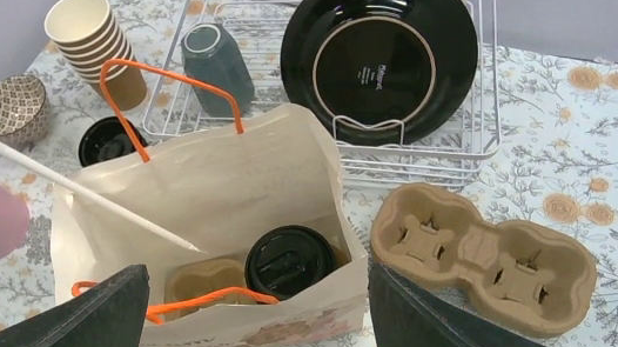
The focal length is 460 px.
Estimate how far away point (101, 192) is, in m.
0.357
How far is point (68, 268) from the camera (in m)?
0.325
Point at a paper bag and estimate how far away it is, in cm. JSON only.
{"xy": [220, 187], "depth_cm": 40.2}
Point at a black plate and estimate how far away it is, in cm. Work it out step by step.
Position in the image: (384, 38)
Edge pixels: (285, 35), (476, 65)
Span in the image = √((476 − 285)² + (65 − 35)²) = 193 px
Real span ≈ 21.5 cm
Depth = focal length × real span / span in the image = 460 × 21.5 / 193 = 51.2 cm
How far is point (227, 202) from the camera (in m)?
0.427
